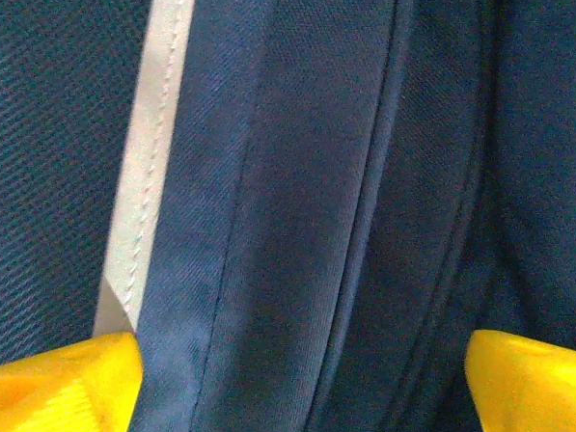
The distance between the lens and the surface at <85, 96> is 8.5 centimeters.
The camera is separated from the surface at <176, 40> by 8.6 centimeters.
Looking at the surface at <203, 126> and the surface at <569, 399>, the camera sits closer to the surface at <569, 399>.
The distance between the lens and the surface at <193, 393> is 10.5 centimeters.
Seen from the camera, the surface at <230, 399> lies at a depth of 10.8 centimeters.
